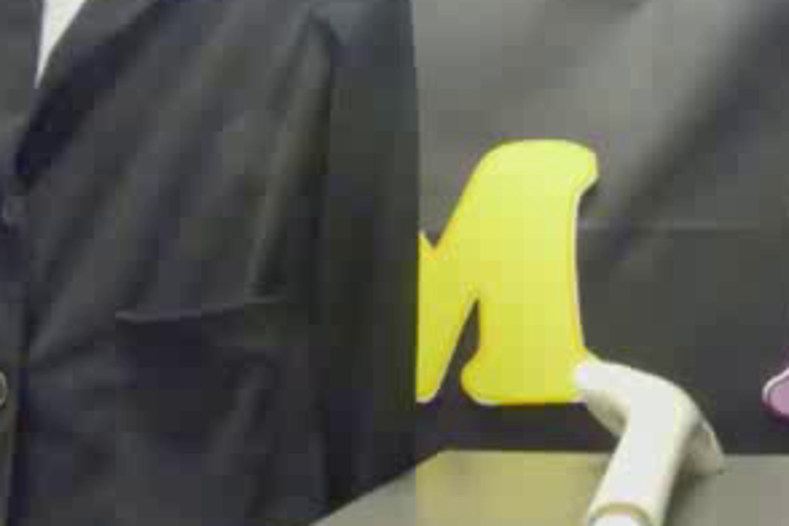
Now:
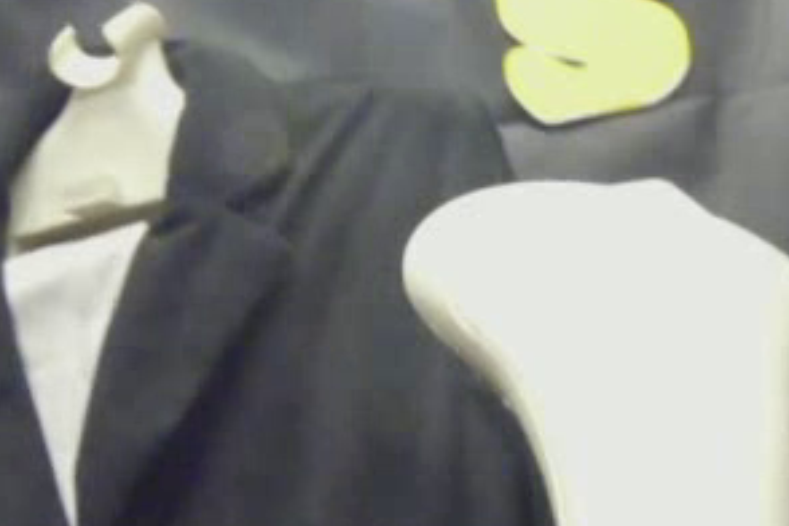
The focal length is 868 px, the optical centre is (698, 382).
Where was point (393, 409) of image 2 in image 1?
[279, 38]
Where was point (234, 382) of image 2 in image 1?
[168, 17]
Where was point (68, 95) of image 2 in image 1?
out of view
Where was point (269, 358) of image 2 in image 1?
[194, 5]
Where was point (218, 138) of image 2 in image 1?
out of view
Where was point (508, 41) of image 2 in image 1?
out of view
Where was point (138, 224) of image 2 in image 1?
out of view
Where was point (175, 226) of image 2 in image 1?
out of view
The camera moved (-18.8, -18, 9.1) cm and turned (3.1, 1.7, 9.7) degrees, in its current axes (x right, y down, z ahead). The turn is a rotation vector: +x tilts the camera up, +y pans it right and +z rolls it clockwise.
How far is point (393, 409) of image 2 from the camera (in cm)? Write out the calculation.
Same point in image 1: (279, 38)
Lens distortion: too large to triangulate
Estimated depth ≈ 34.8 cm
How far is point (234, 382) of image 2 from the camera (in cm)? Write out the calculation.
Same point in image 1: (168, 17)
Lens distortion: too large to triangulate
Estimated depth ≈ 33.3 cm
